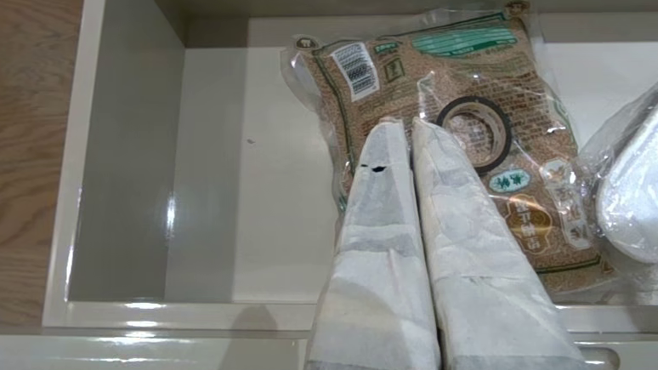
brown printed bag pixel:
(410, 64)
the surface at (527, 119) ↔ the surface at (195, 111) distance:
30 cm
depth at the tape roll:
45 cm
